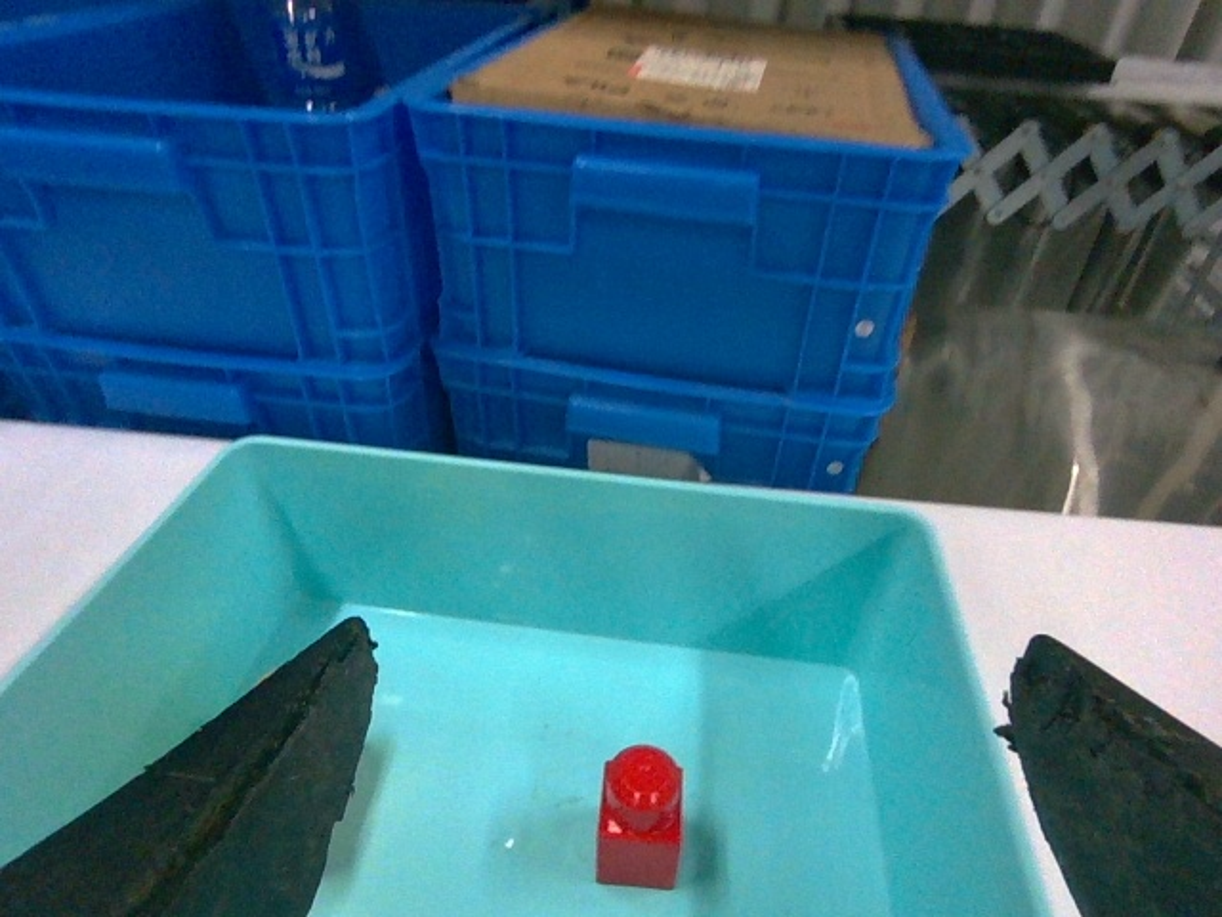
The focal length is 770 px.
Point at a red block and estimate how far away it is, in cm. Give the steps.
Pixel: (642, 818)
Endpoints: (599, 812), (683, 819)
Size in the image = sqrt((683 - 599)**2 + (819 - 812)**2) = 84 px
Physical size ~ 3.1 cm
Distance = focal length * physical size / size in the image = 770 * 3.1 / 84 = 28.4 cm
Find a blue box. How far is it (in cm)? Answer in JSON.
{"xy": [552, 526], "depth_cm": 35.8}
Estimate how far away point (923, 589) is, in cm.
31.2
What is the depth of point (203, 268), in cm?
47.3
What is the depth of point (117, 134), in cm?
42.1
